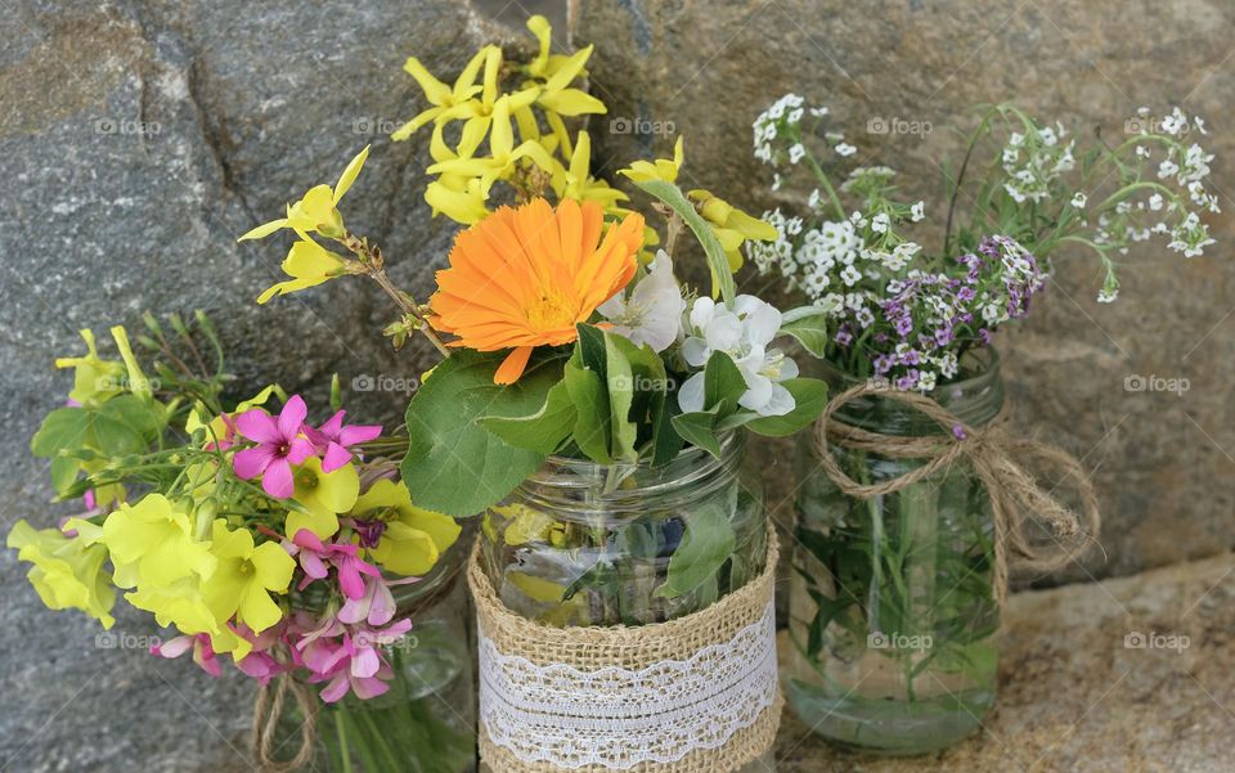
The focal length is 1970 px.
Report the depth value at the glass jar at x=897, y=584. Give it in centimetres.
67.3
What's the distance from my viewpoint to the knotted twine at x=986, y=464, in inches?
25.7
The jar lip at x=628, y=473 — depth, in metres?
0.577
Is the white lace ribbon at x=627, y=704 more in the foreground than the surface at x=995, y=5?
Yes.
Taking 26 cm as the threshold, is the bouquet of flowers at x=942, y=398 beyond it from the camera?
Yes.
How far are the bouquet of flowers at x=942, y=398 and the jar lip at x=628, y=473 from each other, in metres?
0.130
